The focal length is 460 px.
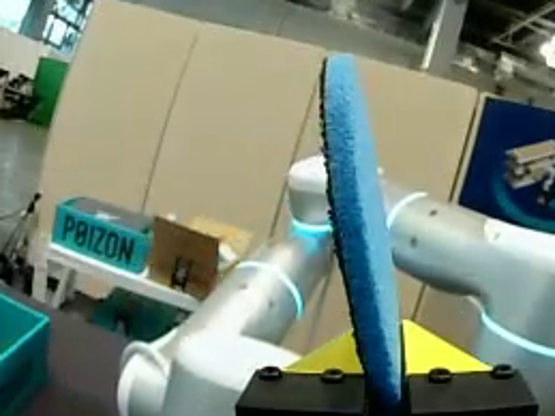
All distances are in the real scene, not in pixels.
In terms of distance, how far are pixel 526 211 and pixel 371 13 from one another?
7012 millimetres

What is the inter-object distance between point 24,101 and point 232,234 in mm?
6578

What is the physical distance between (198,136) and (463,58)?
6.789 m

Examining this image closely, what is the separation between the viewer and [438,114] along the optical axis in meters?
2.074

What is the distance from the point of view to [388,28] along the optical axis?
768.7cm

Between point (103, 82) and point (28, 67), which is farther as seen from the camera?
point (28, 67)

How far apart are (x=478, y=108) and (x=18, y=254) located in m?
2.767

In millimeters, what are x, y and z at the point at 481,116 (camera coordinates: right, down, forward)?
(896, -399, 1835)

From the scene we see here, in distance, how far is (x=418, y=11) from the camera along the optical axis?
747.0 cm

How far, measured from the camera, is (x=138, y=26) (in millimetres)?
2436

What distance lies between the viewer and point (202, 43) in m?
2.384

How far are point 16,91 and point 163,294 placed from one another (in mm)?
6708

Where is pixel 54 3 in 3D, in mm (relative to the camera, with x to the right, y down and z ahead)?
(-4532, -3618, 7356)

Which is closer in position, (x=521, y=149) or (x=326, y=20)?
(x=521, y=149)

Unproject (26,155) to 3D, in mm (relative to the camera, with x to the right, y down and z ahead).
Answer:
(-3481, -572, 5501)

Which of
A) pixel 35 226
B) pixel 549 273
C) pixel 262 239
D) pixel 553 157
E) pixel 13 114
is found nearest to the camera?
pixel 549 273

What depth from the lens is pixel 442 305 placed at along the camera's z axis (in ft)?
7.103

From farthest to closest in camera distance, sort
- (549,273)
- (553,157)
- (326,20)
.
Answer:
(326,20) > (553,157) > (549,273)

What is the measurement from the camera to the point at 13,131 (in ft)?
20.222

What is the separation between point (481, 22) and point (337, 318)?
6940 mm

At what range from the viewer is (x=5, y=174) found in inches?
180.05

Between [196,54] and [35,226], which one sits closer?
[196,54]

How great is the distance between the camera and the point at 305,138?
230.5 centimetres
